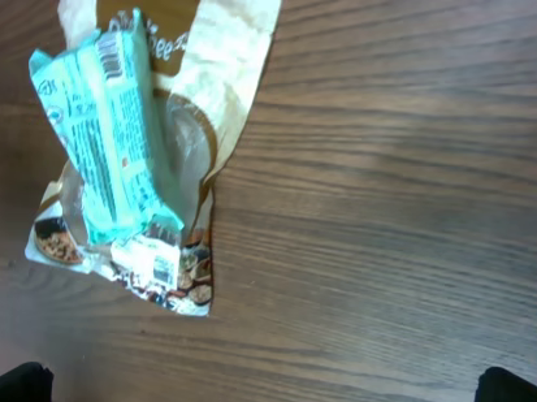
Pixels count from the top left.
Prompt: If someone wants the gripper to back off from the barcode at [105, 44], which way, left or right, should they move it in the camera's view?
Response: Right

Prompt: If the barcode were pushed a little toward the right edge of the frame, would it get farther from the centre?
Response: No

